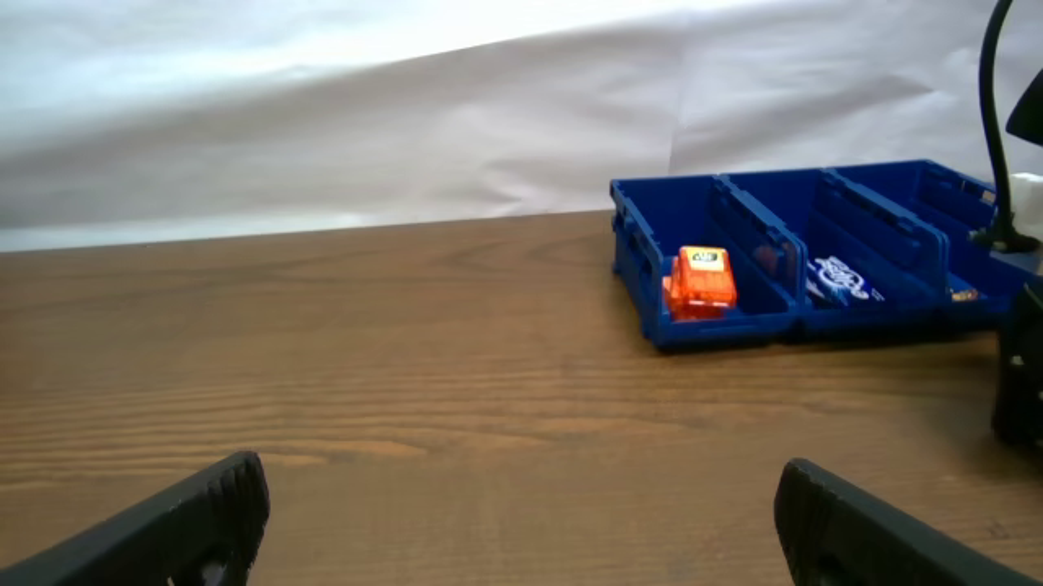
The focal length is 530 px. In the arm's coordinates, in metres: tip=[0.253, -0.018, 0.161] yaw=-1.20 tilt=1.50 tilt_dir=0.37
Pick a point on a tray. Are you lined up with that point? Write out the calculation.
Tray: pixel (783, 318)
Where the gripper would land, going straight down: below the picture
Gap right in the picture ≈ 0.169 m
Gap up in the picture ≈ 0.254 m
Picture right, in the arm's axes = (cos(yaw), sin(yaw)) = (cos(-1.20), sin(-1.20)) = (0.362, -0.932)
Picture up, in the arm's axes = (-sin(yaw), cos(yaw)) = (0.932, 0.362)
Move = gap right × picture right + gap up × picture up = 0.169 × (0.362, -0.932) + 0.254 × (0.932, 0.362) = (0.298, -0.066) m
Goal = tip + move = (0.253, -0.018) + (0.298, -0.066) = (0.551, -0.084) m
Length of the move = √(0.298² + (-0.066)²) = 0.305 m
Lined up (within 0.02 m)? 0.305 ≥ 0.02, so no
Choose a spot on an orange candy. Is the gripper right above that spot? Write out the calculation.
Orange candy: pixel (701, 282)
Where the gripper would land, going straight down: below the picture
Gap right in the picture ≈ 0.121 m
Gap up in the picture ≈ 0.288 m
Picture right, in the arm's axes = (cos(yaw), sin(yaw)) = (cos(-1.20), sin(-1.20)) = (0.362, -0.932)
Picture up, in the arm's axes = (-sin(yaw), cos(yaw)) = (0.932, 0.362)
Move = gap right × picture right + gap up × picture up = 0.121 × (0.362, -0.932) + 0.288 × (0.932, 0.362) = (0.312, -0.009) m
Goal = tip + move = (0.253, -0.018) + (0.312, -0.009) = (0.565, -0.027) m
Length of the move = √(0.312² + (-0.009)²) = 0.312 m
Lined up (within 0.02 m)? 0.312 ≥ 0.02, so no
